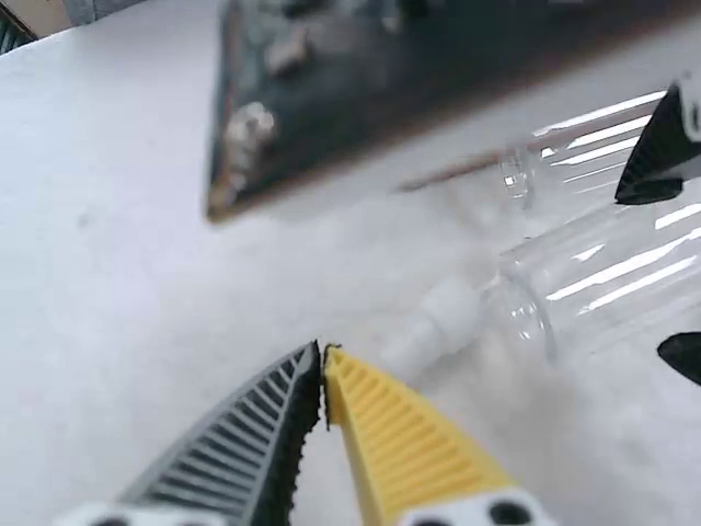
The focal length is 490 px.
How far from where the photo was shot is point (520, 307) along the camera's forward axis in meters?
0.227

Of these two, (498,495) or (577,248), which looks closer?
(498,495)

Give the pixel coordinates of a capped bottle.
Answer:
[615,274]

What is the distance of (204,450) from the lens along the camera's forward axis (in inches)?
3.64

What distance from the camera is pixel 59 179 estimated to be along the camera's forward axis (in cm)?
36.2

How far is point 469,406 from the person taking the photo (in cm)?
20.7

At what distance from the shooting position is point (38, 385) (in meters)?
0.272

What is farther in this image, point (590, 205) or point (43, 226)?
point (43, 226)

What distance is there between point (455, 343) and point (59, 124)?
365 millimetres

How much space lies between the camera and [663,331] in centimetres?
20.6

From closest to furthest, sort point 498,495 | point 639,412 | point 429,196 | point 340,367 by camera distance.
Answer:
point 498,495, point 340,367, point 639,412, point 429,196

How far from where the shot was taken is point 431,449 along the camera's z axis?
3.67 inches

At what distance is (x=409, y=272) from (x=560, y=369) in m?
0.082

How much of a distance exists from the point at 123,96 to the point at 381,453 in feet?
1.282

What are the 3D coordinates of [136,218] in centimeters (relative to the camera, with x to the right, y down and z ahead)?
(-13.9, -3.0, 32.0)

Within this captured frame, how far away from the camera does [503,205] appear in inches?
10.06

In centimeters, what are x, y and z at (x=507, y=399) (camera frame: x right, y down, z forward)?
(6.5, 5.6, 20.8)

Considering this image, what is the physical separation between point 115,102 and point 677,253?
0.392 metres
